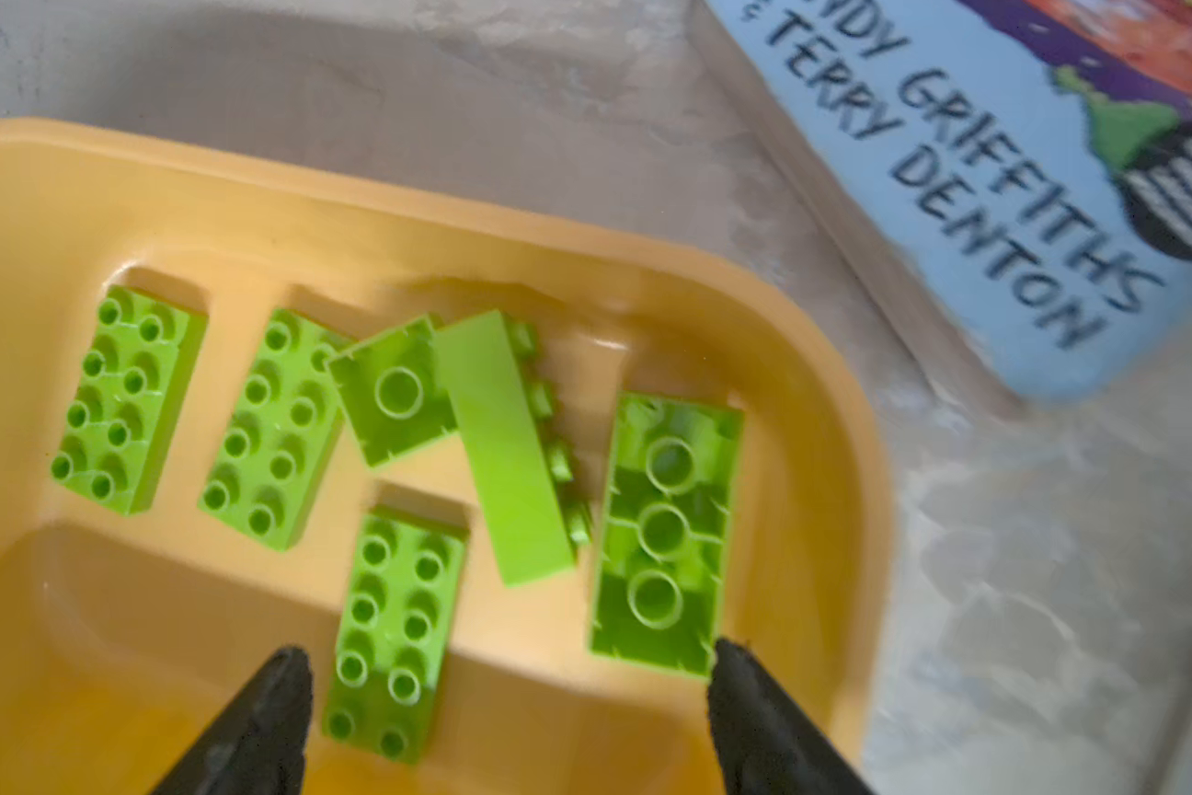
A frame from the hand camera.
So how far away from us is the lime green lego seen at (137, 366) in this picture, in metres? 0.198 metres.
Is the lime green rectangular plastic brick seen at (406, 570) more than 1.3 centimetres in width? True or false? True.
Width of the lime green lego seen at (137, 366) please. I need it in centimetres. 3.4 centimetres.
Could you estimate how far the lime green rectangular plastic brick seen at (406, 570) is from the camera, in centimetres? 18.5 centimetres.
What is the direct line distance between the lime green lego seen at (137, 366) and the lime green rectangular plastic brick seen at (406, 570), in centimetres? 10.5 centimetres.
